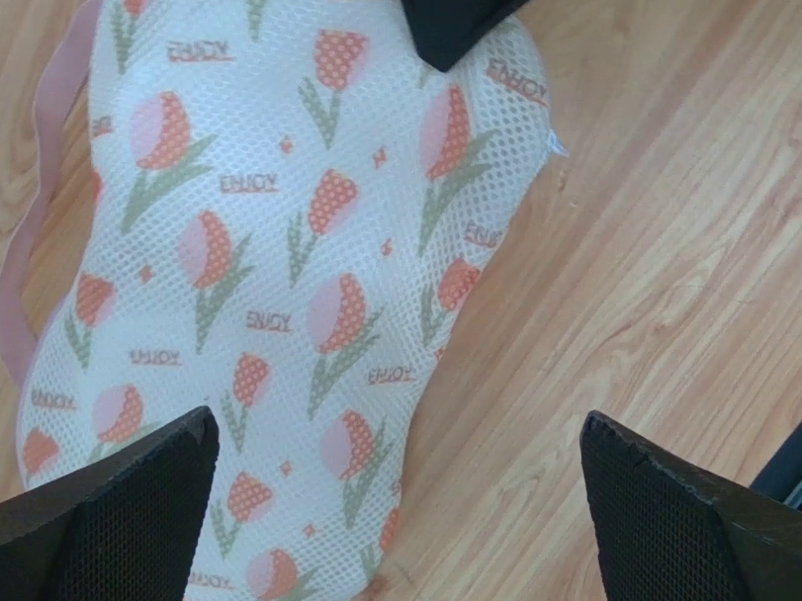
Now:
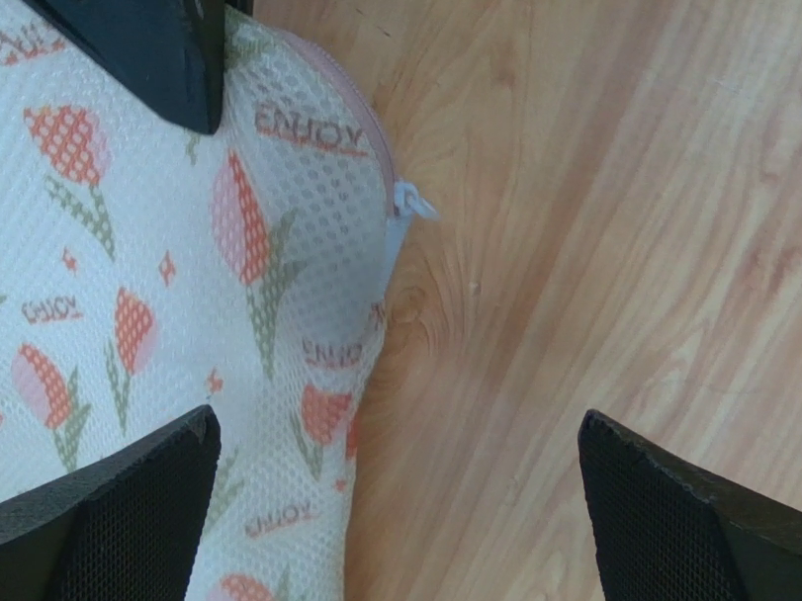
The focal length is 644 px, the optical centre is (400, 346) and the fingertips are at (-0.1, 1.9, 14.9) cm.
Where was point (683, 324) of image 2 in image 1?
[711, 242]
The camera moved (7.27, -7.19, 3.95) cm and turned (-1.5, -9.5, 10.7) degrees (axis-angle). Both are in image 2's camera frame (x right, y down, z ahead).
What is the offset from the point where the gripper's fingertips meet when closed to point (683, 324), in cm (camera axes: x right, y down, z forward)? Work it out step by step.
Match in image 1: (711, 242)
Lens distortion: small
With the camera's turn undone = (711, 242) rotated by (1.5, 9.5, -10.7) degrees = (827, 141)
Disparity in y = 141 - 324 = -183 px
Pixels from centre = 141 - 346 = -205 px
Depth = (focal length * move down - pixels from centre * move ahead) / disparity = (644 * (-7.19) - (-205) * 3.95) / (-183) = (-4630.36 - (-809.75)) / (-183) = -3820.61 / (-183) = 20.9 cm
Right of the camera = (x - centre x) * depth / focal length = (683 - 400) * 20.9 / 644 = 9.2 cm
Down from the camera = (y - centre y) * depth / focal length = (324 - 346) * 20.9 / 644 = -0.7 cm
From the fingertips = (right, down, depth) - fingertips = (9.2, -0.7, 20.9) - (-0.1, 1.9, 14.9) = (9.3, -2.6, 6.0) cm
Would the fingertips close on that exact spot? no
